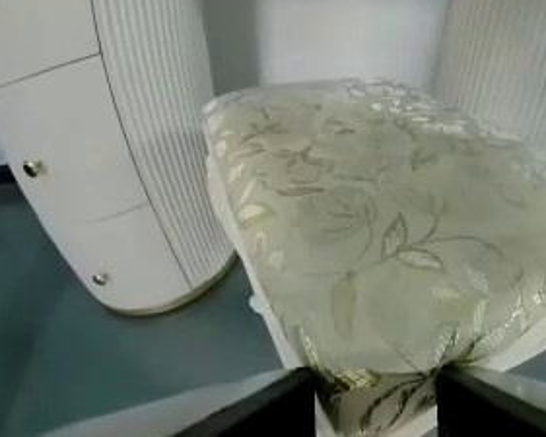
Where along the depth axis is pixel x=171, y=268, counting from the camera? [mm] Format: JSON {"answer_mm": 555}
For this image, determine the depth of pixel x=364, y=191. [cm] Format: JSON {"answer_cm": 12.5}
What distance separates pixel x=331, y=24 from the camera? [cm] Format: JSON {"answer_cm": 65.3}
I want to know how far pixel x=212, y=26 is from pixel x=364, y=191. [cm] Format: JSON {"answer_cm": 78.3}
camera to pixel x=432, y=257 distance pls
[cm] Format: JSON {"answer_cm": 10.0}
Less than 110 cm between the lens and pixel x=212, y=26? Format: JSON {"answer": true}
